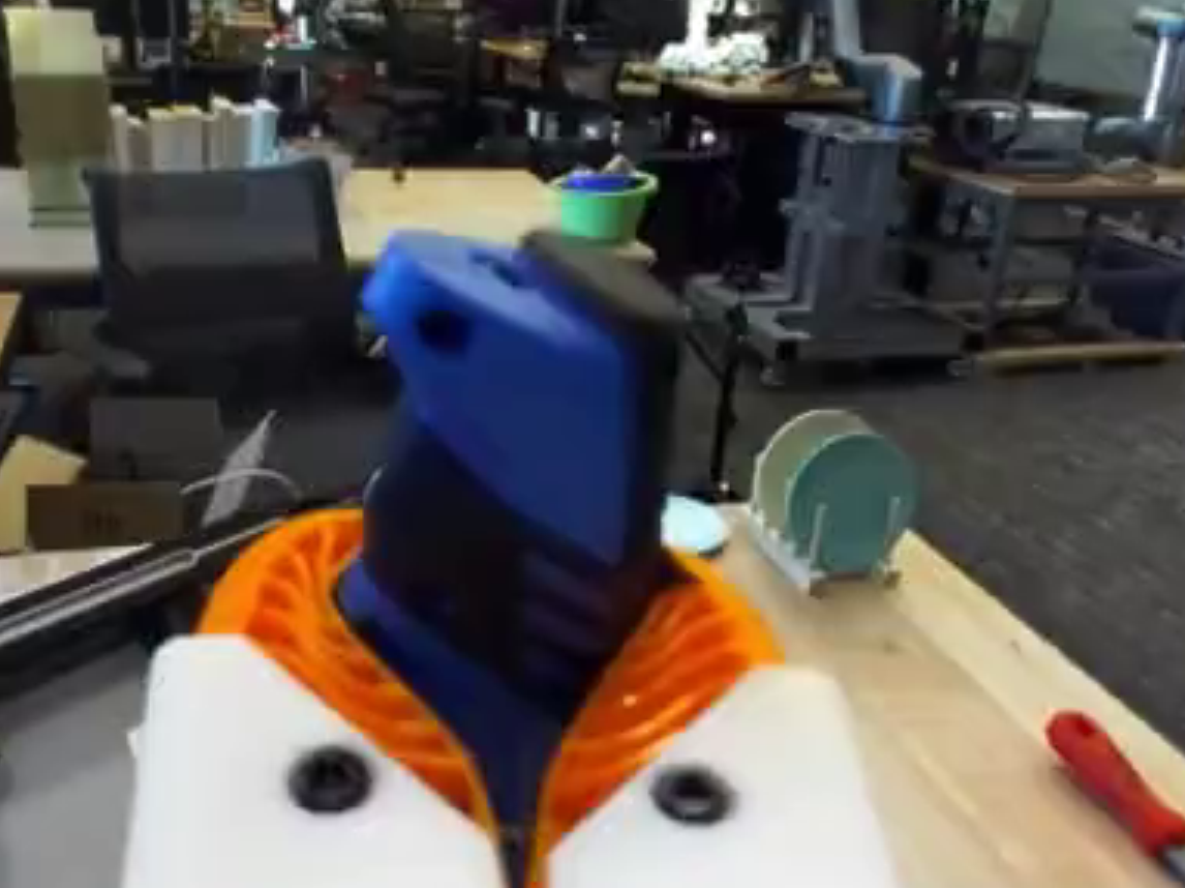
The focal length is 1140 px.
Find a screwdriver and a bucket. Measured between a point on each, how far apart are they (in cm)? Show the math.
Screwdriver: pixel (1112, 780), depth ~ 67.1 cm
Bucket: pixel (600, 200), depth ~ 280.0 cm
Gap in the image plane ~ 87.8 cm
Depth gap = 280.0 - 67.1 = 212.9 cm
Distance = sqrt(gap in the image plane**2 + depth gap**2) = sqrt(87.8**2 + 212.9**2) = 230.3 cm
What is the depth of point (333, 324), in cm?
234.6
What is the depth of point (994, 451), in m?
3.63
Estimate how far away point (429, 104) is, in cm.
541.0
